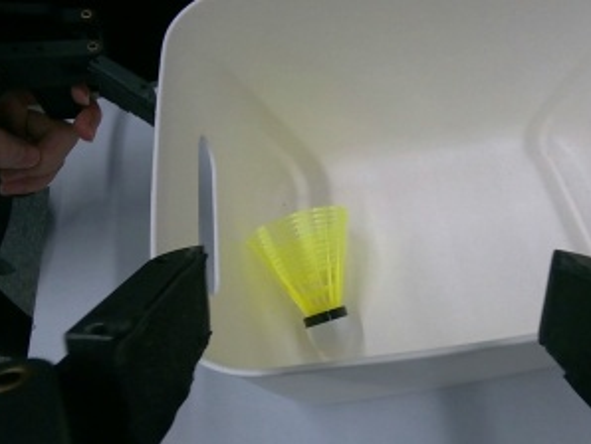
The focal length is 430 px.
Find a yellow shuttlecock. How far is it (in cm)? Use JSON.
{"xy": [312, 270], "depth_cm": 24.8}
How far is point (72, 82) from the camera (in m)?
0.226
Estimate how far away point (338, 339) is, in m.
0.271
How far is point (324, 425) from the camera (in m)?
0.252
